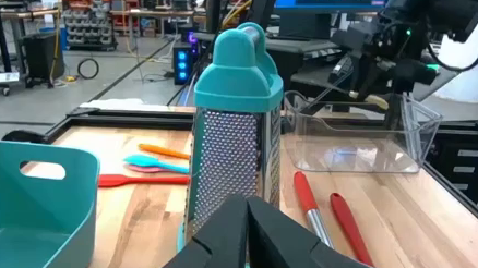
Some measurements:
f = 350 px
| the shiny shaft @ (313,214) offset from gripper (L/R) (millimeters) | 122 to the right |
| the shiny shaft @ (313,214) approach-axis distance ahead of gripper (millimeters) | 317 |
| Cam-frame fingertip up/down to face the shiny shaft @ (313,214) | down |
